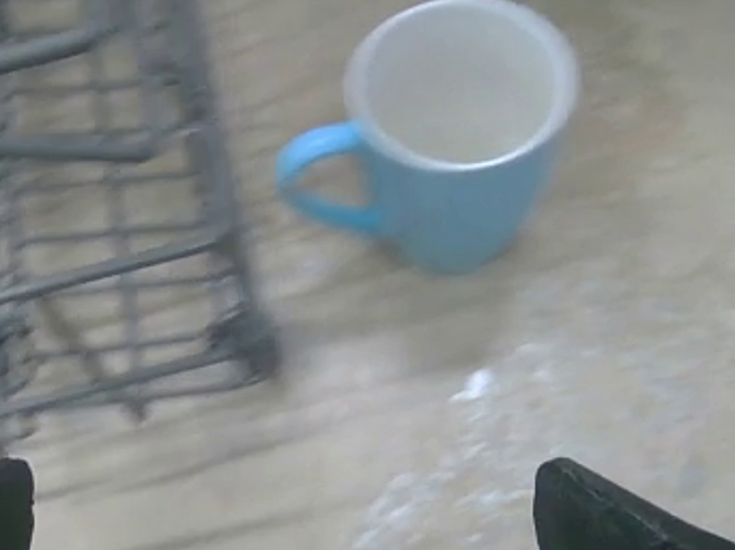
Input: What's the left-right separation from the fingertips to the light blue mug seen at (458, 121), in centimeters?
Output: 7.9 centimetres right.
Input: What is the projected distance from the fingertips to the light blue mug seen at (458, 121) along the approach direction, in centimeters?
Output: 25.7 centimetres.
